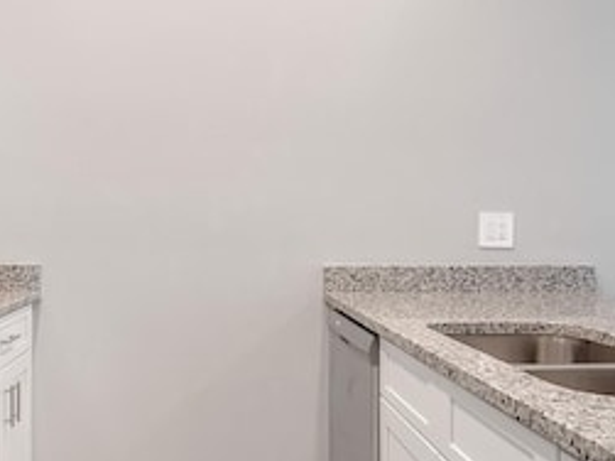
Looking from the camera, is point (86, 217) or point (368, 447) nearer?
point (368, 447)

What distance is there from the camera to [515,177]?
105 inches

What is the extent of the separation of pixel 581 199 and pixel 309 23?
1167 mm

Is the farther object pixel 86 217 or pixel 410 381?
pixel 86 217

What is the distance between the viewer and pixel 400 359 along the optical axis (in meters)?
1.76

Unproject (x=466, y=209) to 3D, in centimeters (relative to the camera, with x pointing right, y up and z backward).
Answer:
(56, 8, -265)

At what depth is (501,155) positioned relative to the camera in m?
2.66

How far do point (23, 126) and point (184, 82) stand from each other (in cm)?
59

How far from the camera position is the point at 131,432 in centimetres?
250

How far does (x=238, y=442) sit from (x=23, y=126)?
136cm

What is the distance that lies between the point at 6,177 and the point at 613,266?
219 centimetres

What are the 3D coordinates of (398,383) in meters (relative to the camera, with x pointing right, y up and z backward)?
(0.21, -0.37, -1.78)

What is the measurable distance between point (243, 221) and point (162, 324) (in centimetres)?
46

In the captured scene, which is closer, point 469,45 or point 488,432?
point 488,432

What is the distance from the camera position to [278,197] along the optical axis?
2.55 metres

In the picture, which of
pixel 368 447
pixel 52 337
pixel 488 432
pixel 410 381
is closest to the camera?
pixel 488 432

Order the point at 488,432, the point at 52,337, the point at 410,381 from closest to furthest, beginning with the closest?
the point at 488,432 < the point at 410,381 < the point at 52,337

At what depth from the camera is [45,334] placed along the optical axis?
244 cm

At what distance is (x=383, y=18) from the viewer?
2585mm

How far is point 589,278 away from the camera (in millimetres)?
2677

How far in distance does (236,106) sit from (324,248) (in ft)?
1.96

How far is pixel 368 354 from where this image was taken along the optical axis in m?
2.00

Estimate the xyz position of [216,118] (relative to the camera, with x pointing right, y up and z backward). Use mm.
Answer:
(-330, 399, -2513)
